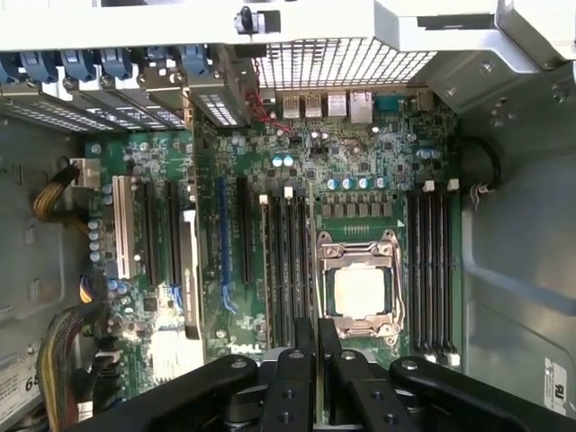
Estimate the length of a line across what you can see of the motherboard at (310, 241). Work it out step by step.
Actual size ≈ 31.6 cm
Edge pixels: (94, 262), (459, 227)
Size in pixels = √((459 − 94)² + (262 − 227)²) = 367 px
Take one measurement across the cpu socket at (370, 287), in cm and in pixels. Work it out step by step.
Actual size ≈ 6.9 cm
Edge pixels: (321, 291), (401, 286)
Size in pixels = √((401 − 321)² + (291 − 286)²) = 80 px
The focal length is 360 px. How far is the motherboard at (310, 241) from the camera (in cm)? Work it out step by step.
Depth = focal length × actual size ÷ size in pixels = 360 × 31.6 ÷ 367 = 31.0 cm
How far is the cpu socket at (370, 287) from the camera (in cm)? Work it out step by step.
Depth = focal length × actual size ÷ size in pixels = 360 × 6.9 ÷ 80 = 31.1 cm
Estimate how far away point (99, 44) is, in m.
0.150
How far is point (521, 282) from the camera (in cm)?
23.1
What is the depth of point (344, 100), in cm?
27.2
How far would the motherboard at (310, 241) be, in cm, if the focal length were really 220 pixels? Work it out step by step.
Depth = focal length × actual size ÷ size in pixels = 220 × 31.6 ÷ 367 = 18.9 cm
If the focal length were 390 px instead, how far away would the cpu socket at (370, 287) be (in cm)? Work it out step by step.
Depth = focal length × actual size ÷ size in pixels = 390 × 6.9 ÷ 80 = 33.6 cm
